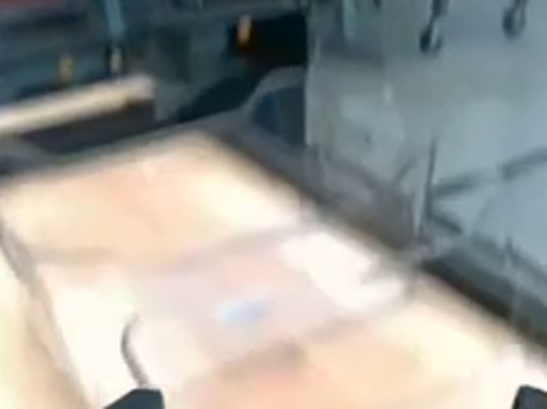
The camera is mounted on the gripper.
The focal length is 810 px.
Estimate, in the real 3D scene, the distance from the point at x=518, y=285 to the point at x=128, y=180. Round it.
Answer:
I'd say 36 centimeters.
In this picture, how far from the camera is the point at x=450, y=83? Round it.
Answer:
Looks like 333 centimeters.
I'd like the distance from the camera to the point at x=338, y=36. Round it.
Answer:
395 centimeters, roughly.
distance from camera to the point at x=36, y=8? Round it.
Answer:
Looks like 387 centimeters.
